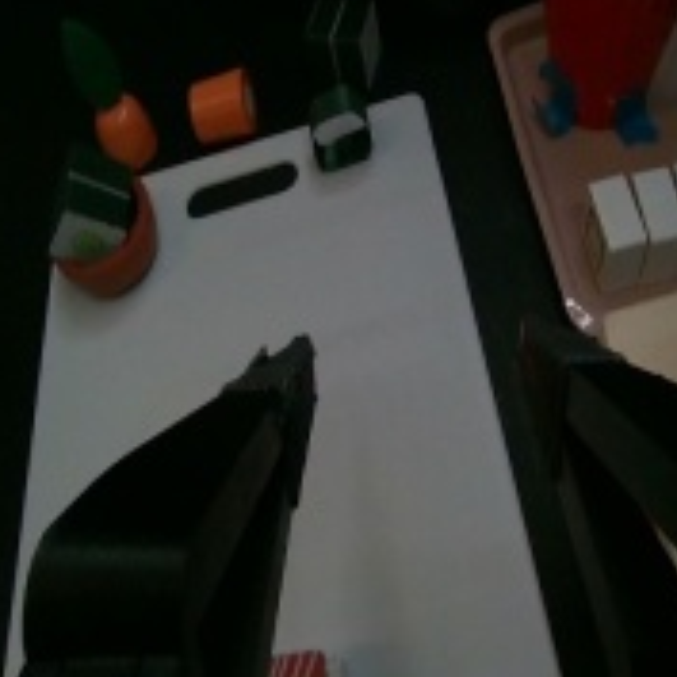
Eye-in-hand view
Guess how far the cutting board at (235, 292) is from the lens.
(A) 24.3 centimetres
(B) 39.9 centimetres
B
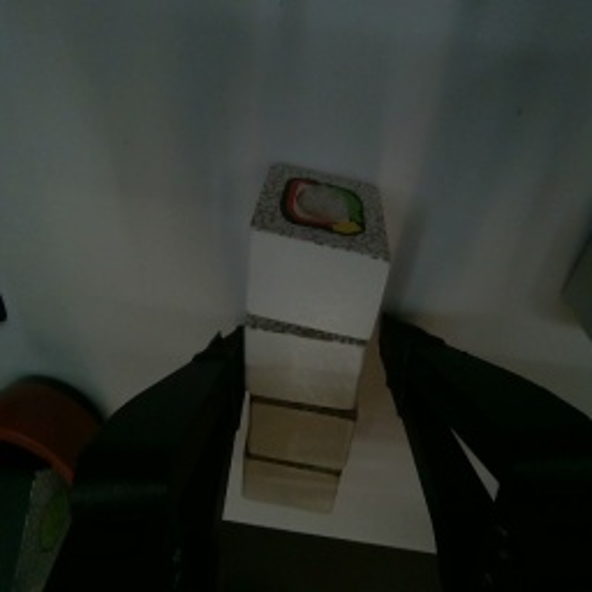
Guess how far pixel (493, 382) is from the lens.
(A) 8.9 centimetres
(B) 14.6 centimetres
A
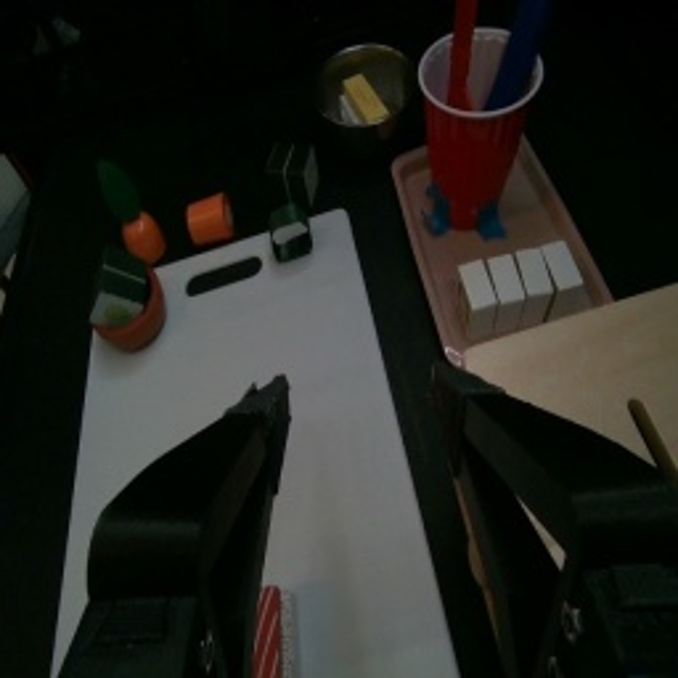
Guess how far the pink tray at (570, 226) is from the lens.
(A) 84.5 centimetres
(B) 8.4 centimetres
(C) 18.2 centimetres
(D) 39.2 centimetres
D
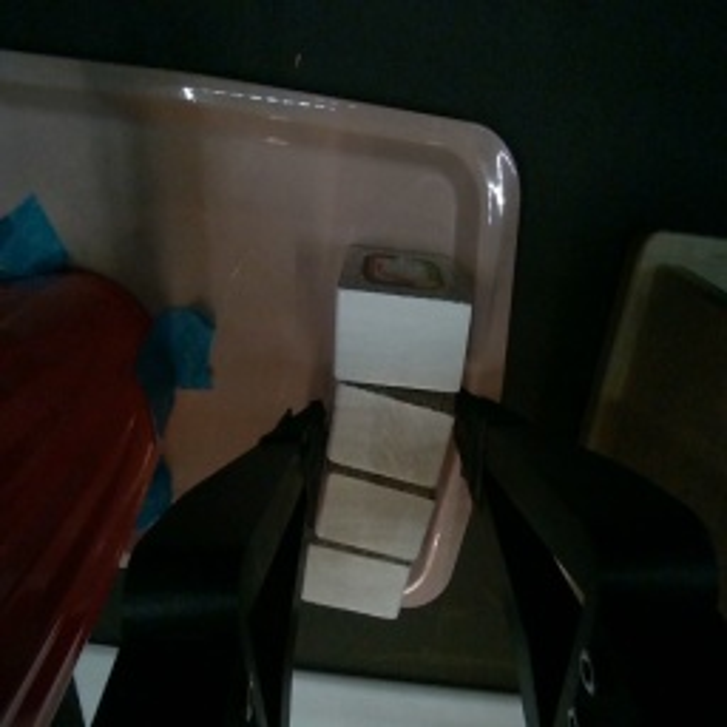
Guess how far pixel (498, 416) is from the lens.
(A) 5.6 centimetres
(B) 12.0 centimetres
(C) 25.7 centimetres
B
